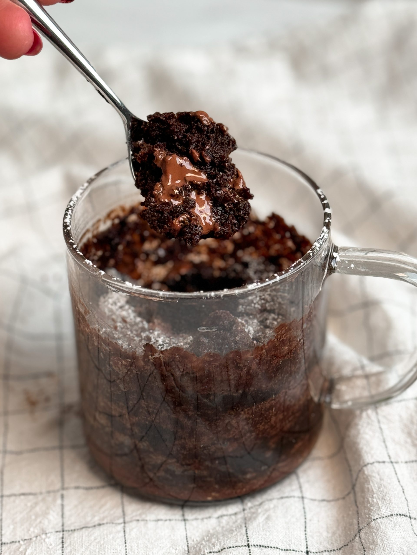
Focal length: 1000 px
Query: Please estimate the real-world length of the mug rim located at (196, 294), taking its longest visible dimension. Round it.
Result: 8 centimeters
